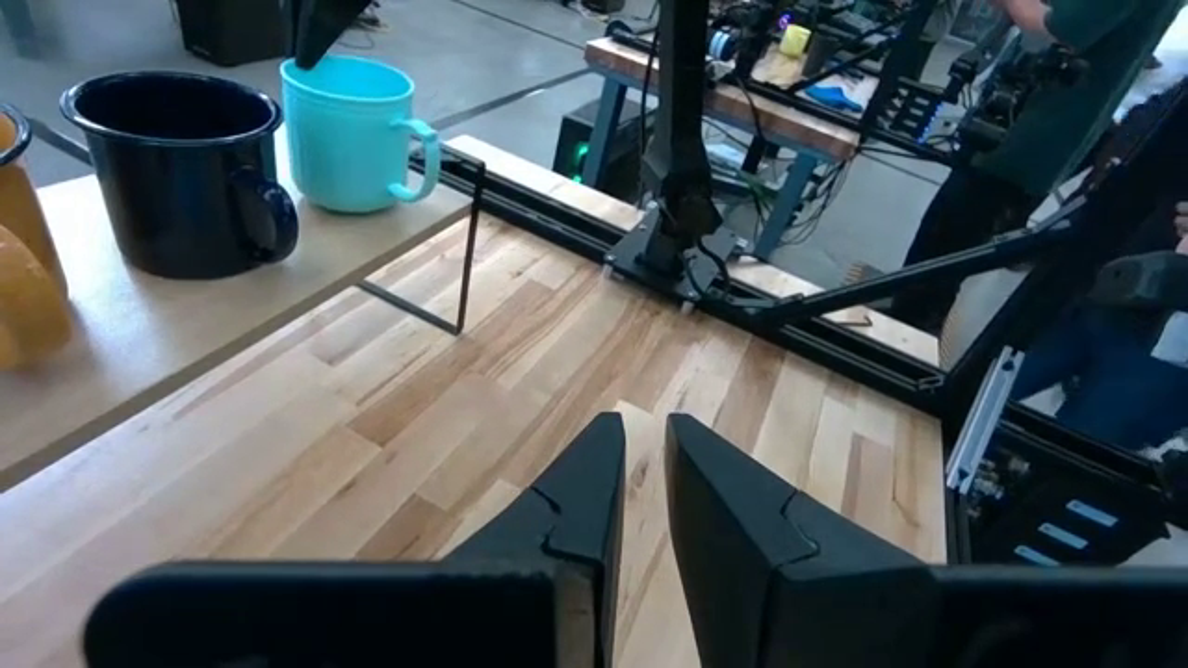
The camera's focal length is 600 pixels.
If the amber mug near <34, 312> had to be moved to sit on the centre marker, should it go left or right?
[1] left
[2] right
2

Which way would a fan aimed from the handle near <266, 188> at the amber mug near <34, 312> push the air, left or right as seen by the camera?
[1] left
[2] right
1

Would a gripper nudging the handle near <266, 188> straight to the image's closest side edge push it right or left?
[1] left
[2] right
1

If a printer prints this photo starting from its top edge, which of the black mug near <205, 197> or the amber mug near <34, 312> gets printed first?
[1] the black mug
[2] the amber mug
1

